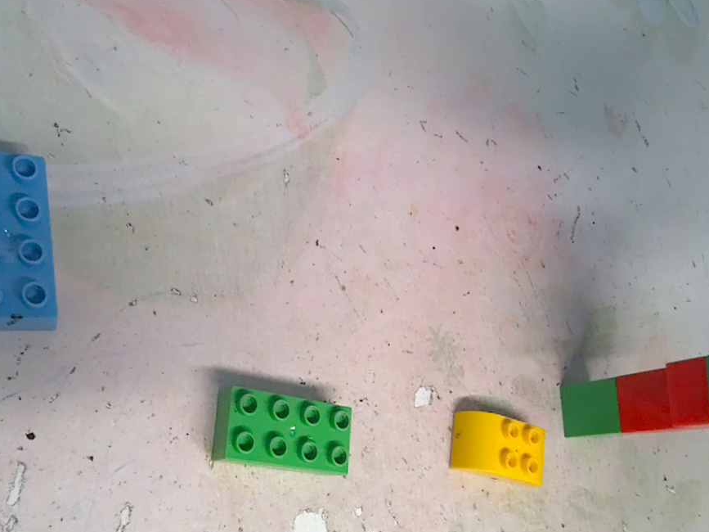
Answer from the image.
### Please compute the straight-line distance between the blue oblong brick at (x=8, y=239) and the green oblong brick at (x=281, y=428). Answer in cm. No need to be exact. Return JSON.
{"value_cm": 13}

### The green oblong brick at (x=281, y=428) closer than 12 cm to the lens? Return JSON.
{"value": false}

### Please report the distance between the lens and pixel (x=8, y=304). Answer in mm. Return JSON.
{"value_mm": 200}

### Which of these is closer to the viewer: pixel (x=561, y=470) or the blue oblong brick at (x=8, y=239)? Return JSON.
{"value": "blue oblong brick at (x=8, y=239)"}

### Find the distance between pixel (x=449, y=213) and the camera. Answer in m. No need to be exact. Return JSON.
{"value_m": 0.36}

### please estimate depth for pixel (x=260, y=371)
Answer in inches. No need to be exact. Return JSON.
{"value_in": 10}

